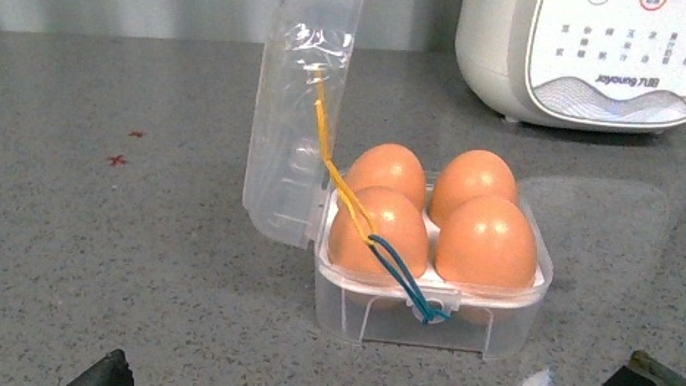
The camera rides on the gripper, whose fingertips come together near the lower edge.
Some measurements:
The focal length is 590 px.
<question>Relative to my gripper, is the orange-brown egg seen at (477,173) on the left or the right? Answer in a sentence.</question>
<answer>Relative to my fingers, the orange-brown egg seen at (477,173) is on my right.</answer>
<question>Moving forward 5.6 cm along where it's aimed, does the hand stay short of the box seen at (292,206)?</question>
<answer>yes</answer>
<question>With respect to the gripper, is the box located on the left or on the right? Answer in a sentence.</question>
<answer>In this image, the box sits on the gripper's left.</answer>
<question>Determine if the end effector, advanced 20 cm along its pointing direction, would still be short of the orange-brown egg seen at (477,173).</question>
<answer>no</answer>
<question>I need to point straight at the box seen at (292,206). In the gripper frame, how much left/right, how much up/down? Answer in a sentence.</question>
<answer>To line the gripper up with the box seen at (292,206) in its own frame, it should move 1.9 cm to the left and 3.5 cm down.</answer>
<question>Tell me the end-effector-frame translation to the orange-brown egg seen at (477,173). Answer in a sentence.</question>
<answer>The hand-frame displacement from the fingertips to the orange-brown egg seen at (477,173) is 6.4 cm to the right, 3.5 cm down and 17.3 cm forward.</answer>
